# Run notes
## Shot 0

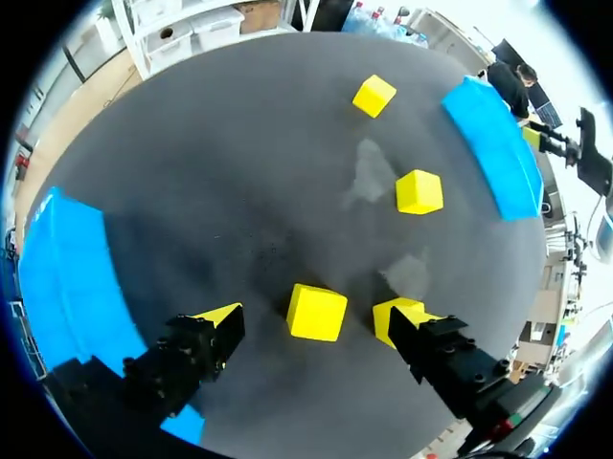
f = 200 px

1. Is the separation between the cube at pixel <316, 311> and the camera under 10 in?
Yes
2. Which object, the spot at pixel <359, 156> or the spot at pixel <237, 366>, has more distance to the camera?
spot at pixel <359, 156>
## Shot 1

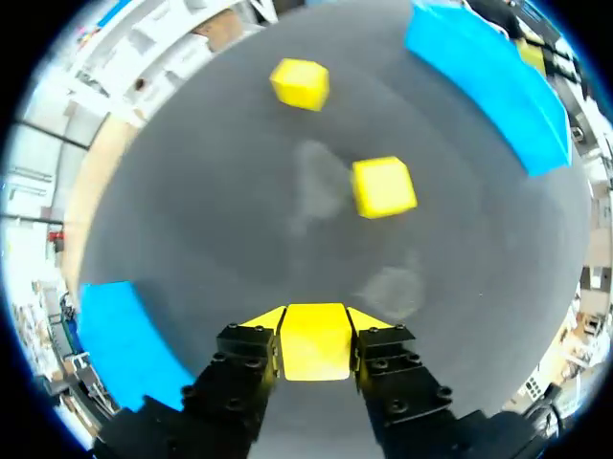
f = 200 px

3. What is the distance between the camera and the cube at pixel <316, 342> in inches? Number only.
4
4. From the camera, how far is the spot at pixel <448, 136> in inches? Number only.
6
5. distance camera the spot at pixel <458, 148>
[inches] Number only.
6
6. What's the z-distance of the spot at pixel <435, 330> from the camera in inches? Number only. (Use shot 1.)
5
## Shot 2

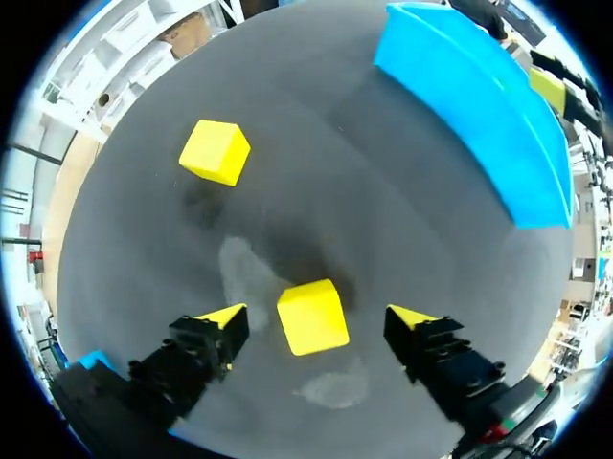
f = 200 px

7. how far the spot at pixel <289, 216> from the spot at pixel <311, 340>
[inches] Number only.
3
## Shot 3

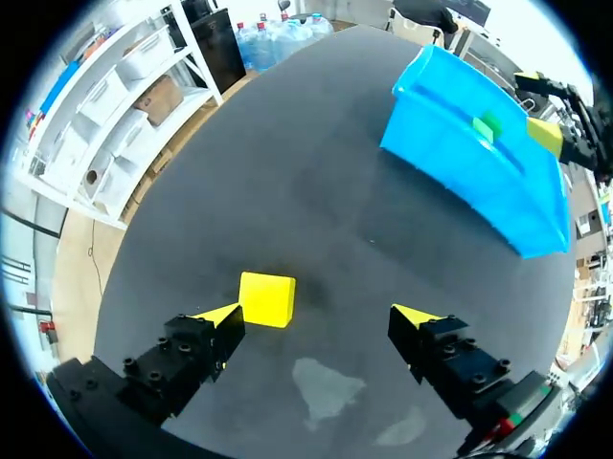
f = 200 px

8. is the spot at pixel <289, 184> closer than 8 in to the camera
Yes
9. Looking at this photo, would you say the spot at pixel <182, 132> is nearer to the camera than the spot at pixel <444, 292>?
No
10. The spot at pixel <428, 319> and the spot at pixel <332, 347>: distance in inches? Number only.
3
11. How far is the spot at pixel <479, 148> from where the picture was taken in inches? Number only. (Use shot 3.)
4
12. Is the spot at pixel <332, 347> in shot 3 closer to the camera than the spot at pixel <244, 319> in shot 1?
Yes
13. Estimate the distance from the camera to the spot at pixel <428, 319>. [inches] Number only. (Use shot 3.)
3
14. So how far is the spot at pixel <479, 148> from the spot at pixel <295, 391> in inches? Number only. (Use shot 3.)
9
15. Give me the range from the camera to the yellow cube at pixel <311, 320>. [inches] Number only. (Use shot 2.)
4
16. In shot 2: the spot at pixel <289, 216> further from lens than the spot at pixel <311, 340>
Yes
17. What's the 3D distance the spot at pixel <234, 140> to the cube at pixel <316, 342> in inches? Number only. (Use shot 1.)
7
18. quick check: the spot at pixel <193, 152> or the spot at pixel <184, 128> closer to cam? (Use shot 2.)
spot at pixel <193, 152>
